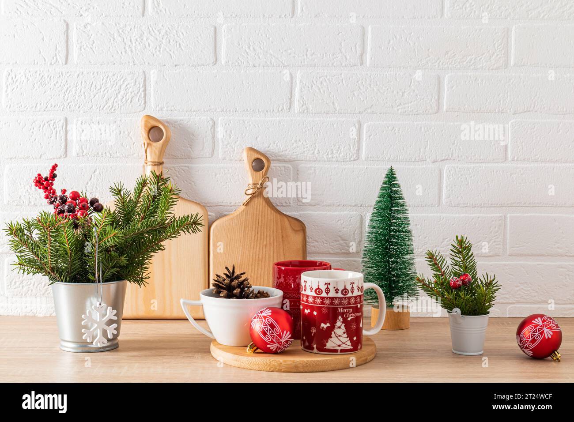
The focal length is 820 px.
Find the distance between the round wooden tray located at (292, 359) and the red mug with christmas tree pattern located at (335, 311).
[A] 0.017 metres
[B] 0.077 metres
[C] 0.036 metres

B

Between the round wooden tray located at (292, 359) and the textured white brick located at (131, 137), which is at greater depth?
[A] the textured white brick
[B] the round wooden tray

A

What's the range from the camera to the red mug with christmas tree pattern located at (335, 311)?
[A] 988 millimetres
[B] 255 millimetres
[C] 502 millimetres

A

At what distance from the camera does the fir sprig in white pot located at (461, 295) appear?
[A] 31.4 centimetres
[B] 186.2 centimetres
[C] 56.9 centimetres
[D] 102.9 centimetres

D

